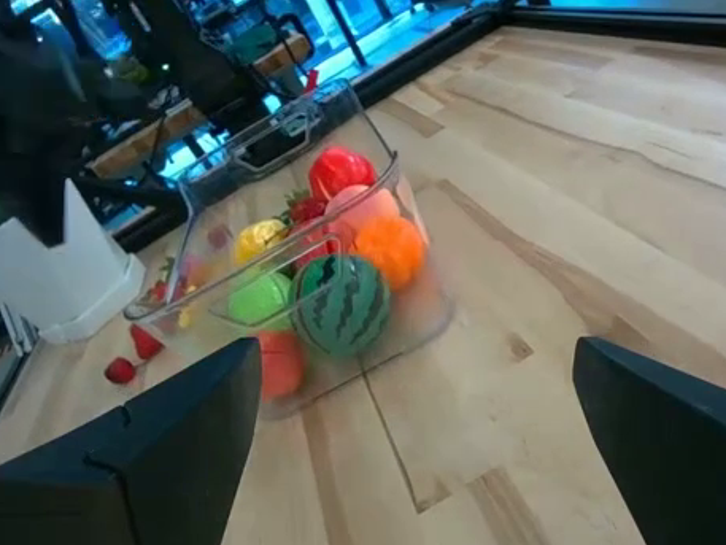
how much further is the point at x=502, y=56 than the point at x=575, y=515 from the cam
Answer in inches. Just the number. -> 16.5
Which is closer to the camera if you compare the point at x=509, y=453 and the point at x=469, y=299? -> point at x=509, y=453
Which one is closer up, the point at x=423, y=536 or the point at x=688, y=442? -> point at x=688, y=442
Work out how far the point at x=509, y=453 is from the point at x=688, y=442. Answer in inches. Just the number. -> 6.5
What's the depth of the point at x=245, y=436 in this frame in inches? Just the number. -> 3.7
Please compute the straight-line distance between the point at x=502, y=56 and the point at x=469, y=299. Answer in inches. Just the number. -> 16.5
